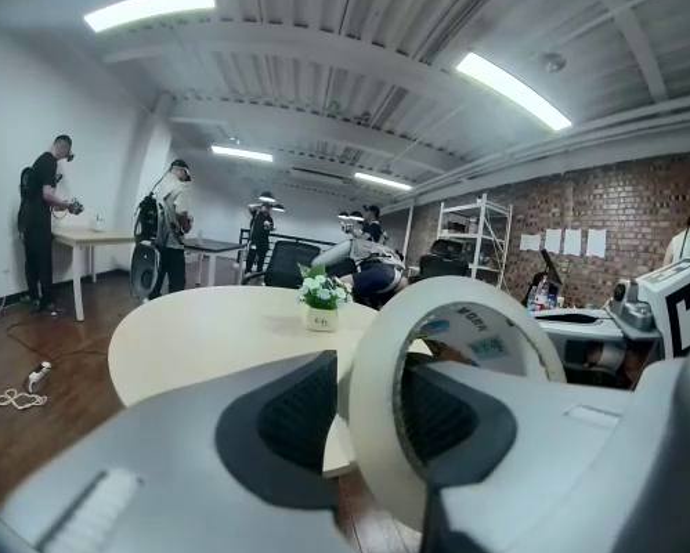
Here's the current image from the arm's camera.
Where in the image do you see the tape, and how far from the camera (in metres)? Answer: (498, 321), 0.10 m
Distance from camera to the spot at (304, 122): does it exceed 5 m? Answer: No.
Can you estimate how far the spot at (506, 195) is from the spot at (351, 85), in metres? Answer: 2.71 m.
